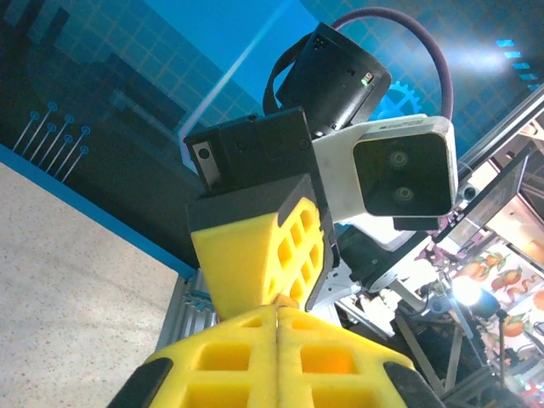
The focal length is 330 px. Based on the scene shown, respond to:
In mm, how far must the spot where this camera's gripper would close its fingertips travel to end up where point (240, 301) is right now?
21

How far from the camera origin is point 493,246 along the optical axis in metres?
3.621

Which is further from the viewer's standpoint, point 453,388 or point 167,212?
point 453,388

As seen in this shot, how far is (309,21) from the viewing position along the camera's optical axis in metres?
0.624

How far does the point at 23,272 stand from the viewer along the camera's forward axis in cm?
49.8

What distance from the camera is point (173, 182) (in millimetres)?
737

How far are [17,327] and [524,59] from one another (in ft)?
3.308

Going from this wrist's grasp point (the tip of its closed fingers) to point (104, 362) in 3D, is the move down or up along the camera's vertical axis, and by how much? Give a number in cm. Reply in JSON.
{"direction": "down", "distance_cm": 20.1}

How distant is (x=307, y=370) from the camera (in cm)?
7.1

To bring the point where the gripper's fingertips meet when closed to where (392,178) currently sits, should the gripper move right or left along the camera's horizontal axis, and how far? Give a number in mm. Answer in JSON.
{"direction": "right", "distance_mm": 55}

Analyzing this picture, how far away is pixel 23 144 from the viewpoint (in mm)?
684

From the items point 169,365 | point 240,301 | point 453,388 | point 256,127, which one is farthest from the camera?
point 453,388

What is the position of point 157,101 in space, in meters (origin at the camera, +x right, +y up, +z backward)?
(-0.231, 0.206, -0.666)

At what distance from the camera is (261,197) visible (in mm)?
135

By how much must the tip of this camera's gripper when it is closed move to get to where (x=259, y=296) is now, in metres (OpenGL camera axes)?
(-0.005, 0.004, -0.016)

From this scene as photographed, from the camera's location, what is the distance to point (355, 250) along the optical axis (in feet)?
1.629

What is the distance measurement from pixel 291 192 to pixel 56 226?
0.630m

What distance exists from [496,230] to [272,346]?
4.407 meters

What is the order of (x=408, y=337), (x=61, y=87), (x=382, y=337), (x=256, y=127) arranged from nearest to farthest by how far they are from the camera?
(x=256, y=127), (x=61, y=87), (x=382, y=337), (x=408, y=337)

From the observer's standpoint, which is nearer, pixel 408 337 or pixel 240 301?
pixel 240 301

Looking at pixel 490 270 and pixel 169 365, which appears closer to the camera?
pixel 169 365

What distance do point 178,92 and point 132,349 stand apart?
479 mm

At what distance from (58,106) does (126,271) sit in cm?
35.8

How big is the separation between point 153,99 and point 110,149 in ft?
0.474

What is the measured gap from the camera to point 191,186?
743 millimetres

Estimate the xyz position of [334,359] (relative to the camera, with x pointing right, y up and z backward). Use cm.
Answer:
(1.4, -3.4, -7.1)

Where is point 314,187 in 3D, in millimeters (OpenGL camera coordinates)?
(22, 8, -167)
